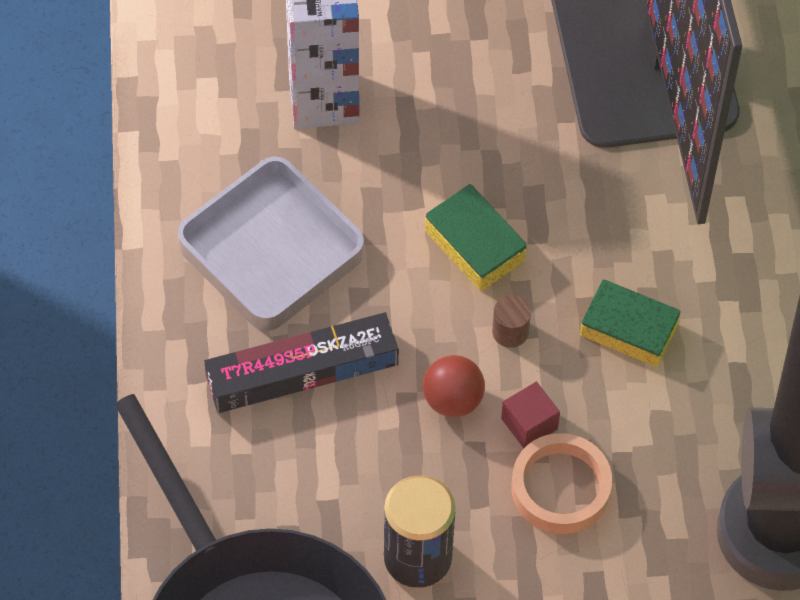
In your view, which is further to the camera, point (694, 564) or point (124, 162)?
point (124, 162)

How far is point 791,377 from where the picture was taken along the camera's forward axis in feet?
8.28

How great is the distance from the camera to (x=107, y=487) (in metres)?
3.59

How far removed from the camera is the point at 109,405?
11.966 ft

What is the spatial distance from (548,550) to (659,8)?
0.56 metres

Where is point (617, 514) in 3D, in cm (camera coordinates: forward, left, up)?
(282.3, -21.2, -20.9)

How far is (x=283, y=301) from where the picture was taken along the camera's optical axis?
9.607 feet

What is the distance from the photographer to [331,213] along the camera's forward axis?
9.714 ft

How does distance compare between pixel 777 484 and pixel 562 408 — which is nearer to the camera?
pixel 777 484

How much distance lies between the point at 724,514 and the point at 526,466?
19.9 centimetres

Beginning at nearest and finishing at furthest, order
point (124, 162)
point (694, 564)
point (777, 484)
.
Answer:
point (777, 484) → point (694, 564) → point (124, 162)

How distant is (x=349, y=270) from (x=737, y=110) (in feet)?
1.47

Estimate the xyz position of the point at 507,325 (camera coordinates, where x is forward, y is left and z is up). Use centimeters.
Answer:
(287.4, -10.7, -2.5)

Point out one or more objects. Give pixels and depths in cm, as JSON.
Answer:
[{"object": "sponge", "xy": [630, 322], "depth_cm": 289.1}, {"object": "tray", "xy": [271, 243], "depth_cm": 296.0}]

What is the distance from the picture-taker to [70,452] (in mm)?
3615

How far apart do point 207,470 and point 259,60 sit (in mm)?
481

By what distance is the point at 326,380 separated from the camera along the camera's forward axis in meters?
2.88

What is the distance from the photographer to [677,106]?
9.530 ft
